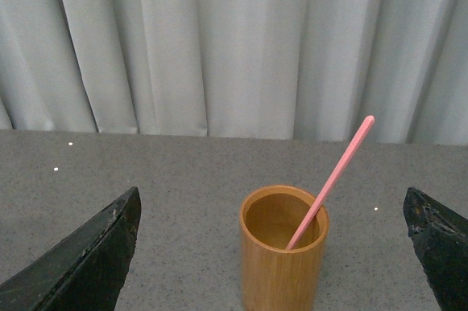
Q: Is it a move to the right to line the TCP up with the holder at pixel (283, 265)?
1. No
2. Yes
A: 2.
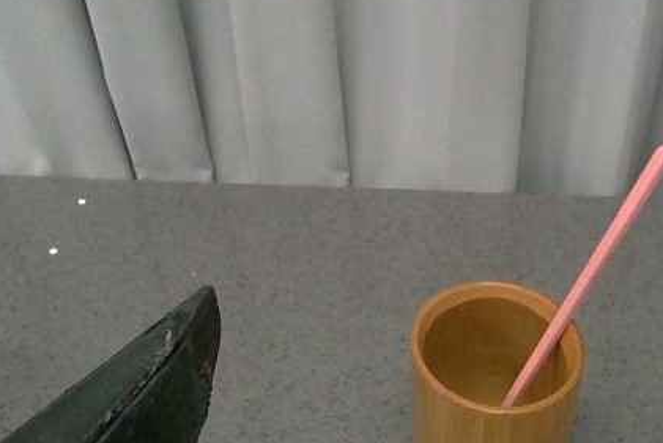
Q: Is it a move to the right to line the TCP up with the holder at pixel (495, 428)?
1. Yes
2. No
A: 1.
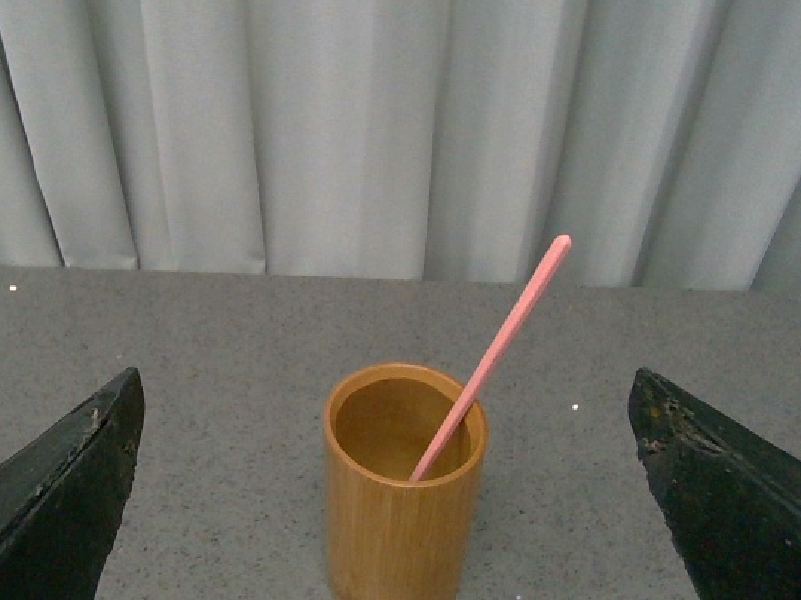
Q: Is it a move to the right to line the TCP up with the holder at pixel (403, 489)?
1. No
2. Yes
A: 2.
